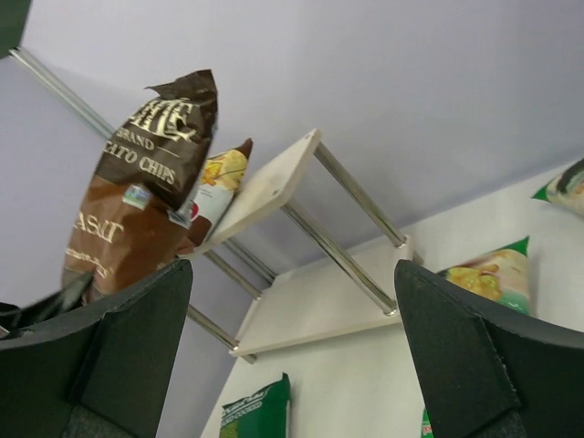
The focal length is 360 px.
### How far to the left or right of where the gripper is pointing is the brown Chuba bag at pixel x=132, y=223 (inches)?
About 5.4in to the left, I think.

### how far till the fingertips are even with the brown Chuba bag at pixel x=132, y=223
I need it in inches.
Something like 4.6in.

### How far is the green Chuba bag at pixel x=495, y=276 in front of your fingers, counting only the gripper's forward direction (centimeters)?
About 17.1cm, forward only.

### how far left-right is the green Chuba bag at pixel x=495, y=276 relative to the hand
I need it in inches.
It's 10.7in to the right.

